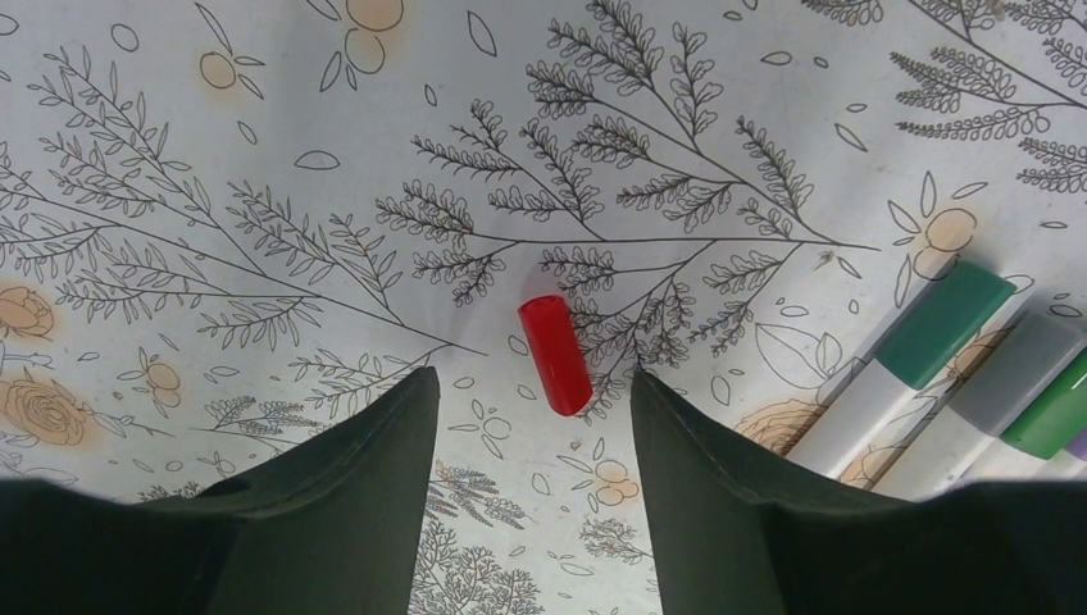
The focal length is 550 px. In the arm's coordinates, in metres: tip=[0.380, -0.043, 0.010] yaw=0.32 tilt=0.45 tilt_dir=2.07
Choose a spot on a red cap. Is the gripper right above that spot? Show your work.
Red cap: pixel (545, 314)
Going straight down, the gripper lands at: (538, 383)
Gap right in the image ≈ 0.002 m
Gap up in the image ≈ 0.021 m
Image right, in the arm's axes = (cos(yaw), sin(yaw)) = (cos(0.32), sin(0.32)) = (0.949, 0.315)
Image up, in the arm's axes = (-sin(yaw), cos(yaw)) = (-0.315, 0.949)
Move = gap right × image right + gap up × image up = 0.002 × (0.949, 0.315) + 0.021 × (-0.315, 0.949) = (-0.005, 0.021) m
New position = tip + move = (0.380, -0.043) + (-0.005, 0.021) = (0.375, -0.022) m
Distance to move = √((-0.005)² + 0.021²) = 0.022 m
Lined up (within 0.02 m)? 0.022 ≥ 0.02, so no
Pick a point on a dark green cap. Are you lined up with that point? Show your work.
Dark green cap: pixel (964, 297)
Going straight down, the gripper lands at: (538, 383)
Gap right in the image ≈ 0.098 m
Gap up in the image ≈ 0.031 m
Image right, in the arm's axes = (cos(yaw), sin(yaw)) = (cos(0.32), sin(0.32)) = (0.949, 0.315)
Image up, in the arm's axes = (-sin(yaw), cos(yaw)) = (-0.315, 0.949)
Move = gap right × image right + gap up × image up = 0.098 × (0.949, 0.315) + 0.031 × (-0.315, 0.949) = (0.083, 0.060) m
New position = tip + move = (0.380, -0.043) + (0.083, 0.060) = (0.463, 0.017) m
Distance to move = √(0.083² + 0.060²) = 0.102 m
Lined up (within 0.02 m)? 0.102 ≥ 0.02, so no
